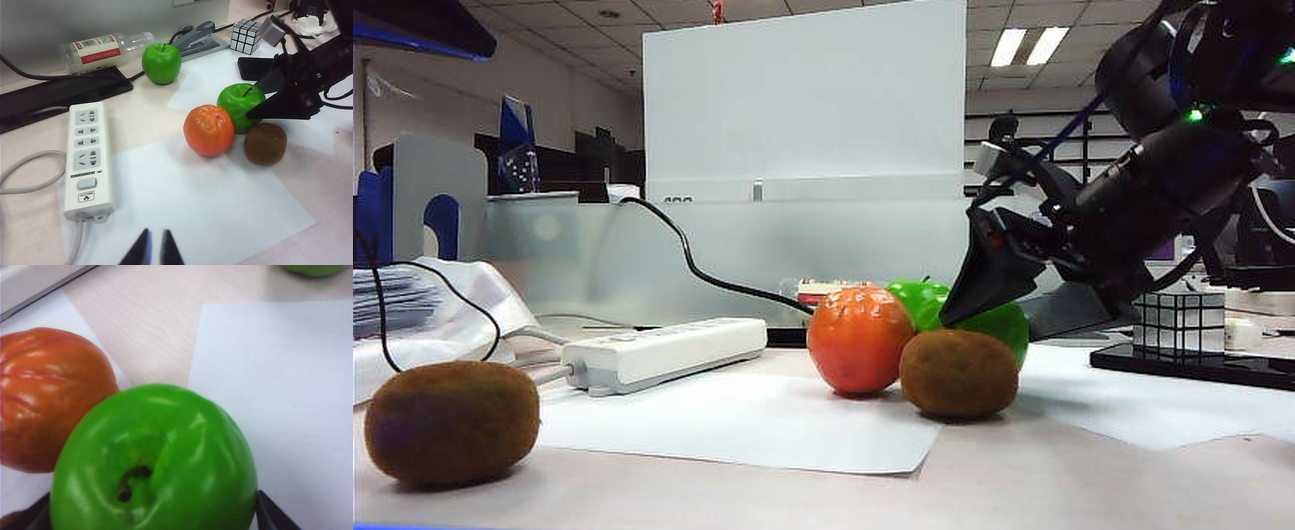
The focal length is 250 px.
**Question:** How far back from the lens is the apple seen at x=154, y=458?
1) 44 mm
2) 159 mm
3) 84 mm
**Answer:** 3)

**Question:** Please determine how far apart the spot at x=105, y=312 and the apple seen at x=154, y=458 are.
1) 55 mm
2) 174 mm
3) 310 mm
4) 98 mm
**Answer:** 2)

**Question:** Tell me: the spot at x=197, y=290 or the spot at x=223, y=476, which is nearer the camera?
1) the spot at x=223, y=476
2) the spot at x=197, y=290
**Answer:** 1)

**Question:** Would the spot at x=227, y=314 be more than 320 mm from the camera in this shot?
1) Yes
2) No
**Answer:** 2)

**Question:** Estimate the camera's range to the spot at x=200, y=382.
1) 677 mm
2) 339 mm
3) 169 mm
**Answer:** 3)

**Question:** Along the viewing direction, how far away is the spot at x=105, y=312?
1) 111 mm
2) 219 mm
**Answer:** 2)

**Question:** Could you estimate how far the spot at x=10, y=321 is from the camera?
1) 67 mm
2) 128 mm
3) 247 mm
4) 35 mm
**Answer:** 3)

**Question:** From where this photo was taken, how far away is the spot at x=127, y=385?
1) 45 mm
2) 90 mm
3) 369 mm
4) 183 mm
**Answer:** 4)

